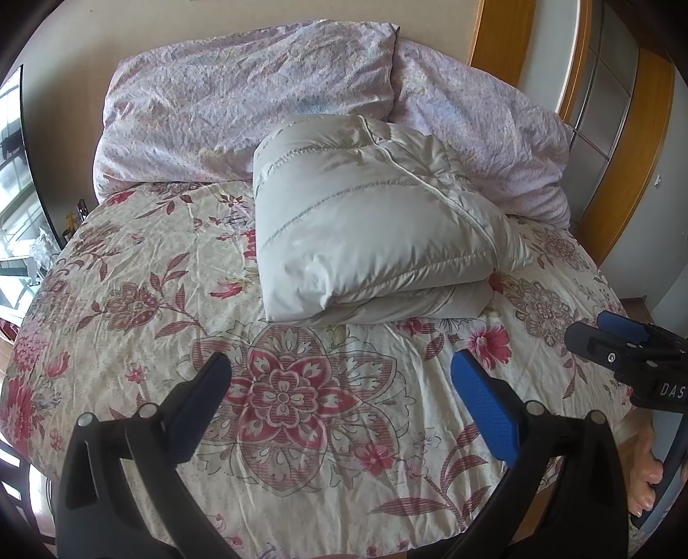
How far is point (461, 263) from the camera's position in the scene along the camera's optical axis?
0.217 meters

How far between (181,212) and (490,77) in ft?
2.266

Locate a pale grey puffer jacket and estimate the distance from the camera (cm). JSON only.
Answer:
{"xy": [370, 224], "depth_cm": 20.7}

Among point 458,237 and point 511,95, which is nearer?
point 458,237

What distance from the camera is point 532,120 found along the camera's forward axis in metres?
0.422

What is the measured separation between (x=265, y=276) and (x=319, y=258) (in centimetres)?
5.3

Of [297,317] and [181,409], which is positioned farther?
[297,317]

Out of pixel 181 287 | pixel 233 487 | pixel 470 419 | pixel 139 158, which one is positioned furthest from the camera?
pixel 139 158

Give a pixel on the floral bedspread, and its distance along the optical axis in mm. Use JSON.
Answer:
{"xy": [129, 267], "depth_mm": 263}

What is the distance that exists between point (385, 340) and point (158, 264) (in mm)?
289

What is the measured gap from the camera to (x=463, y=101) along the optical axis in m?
0.404

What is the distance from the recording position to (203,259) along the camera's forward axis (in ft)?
0.961

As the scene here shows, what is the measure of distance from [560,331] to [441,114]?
444mm

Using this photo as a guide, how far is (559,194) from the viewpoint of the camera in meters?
0.503

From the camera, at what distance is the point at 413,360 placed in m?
0.238

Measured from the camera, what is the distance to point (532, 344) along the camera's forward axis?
0.876 feet

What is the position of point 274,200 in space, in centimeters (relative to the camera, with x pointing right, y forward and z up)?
(-6.7, 24.7, 8.0)

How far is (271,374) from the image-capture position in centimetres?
21.2

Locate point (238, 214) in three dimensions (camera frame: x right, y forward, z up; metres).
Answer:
(-0.156, 0.363, 0.098)
